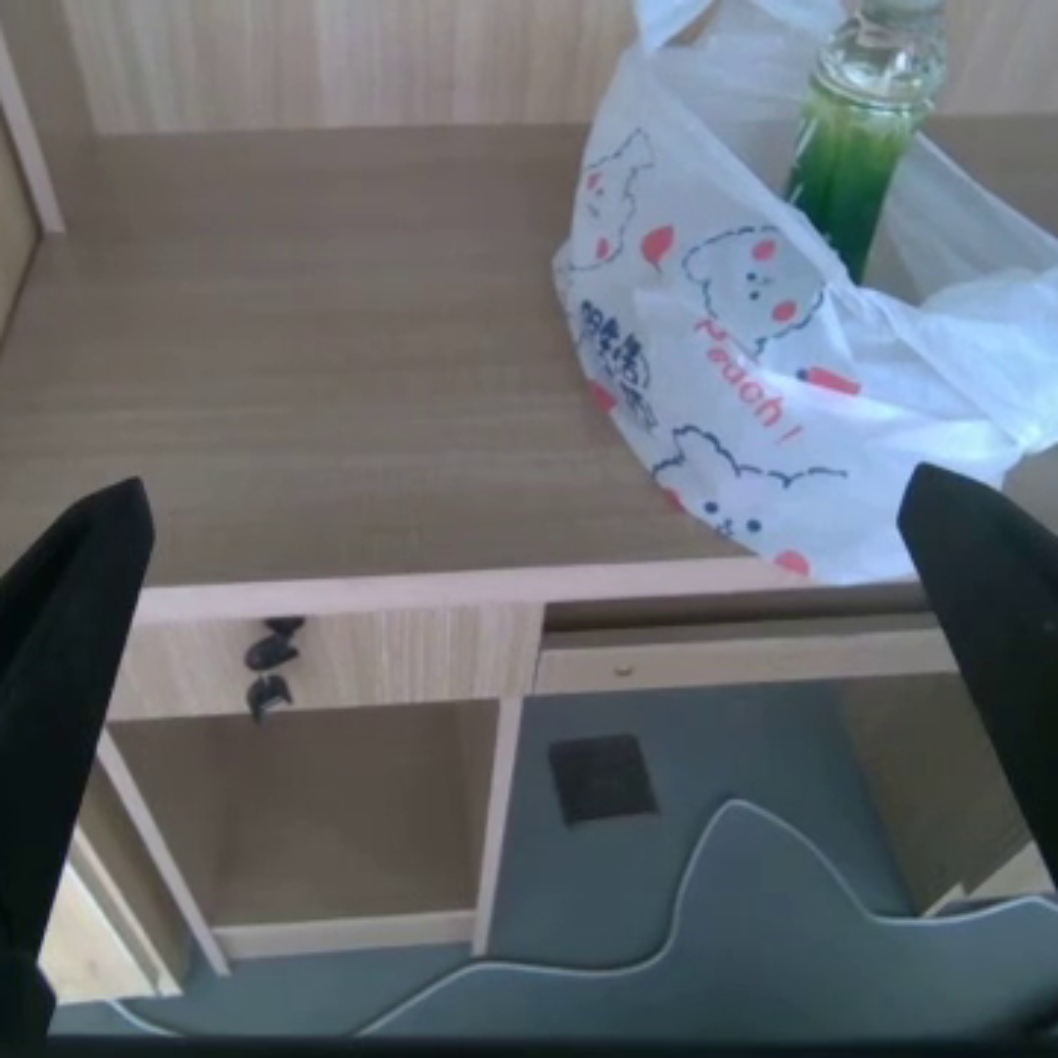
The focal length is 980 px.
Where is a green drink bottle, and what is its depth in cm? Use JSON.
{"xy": [880, 74], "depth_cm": 48.3}
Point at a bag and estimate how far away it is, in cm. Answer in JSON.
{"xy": [789, 380], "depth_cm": 42.8}
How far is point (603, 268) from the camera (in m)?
0.54
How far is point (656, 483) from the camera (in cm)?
52.1
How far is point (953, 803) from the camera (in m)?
0.98
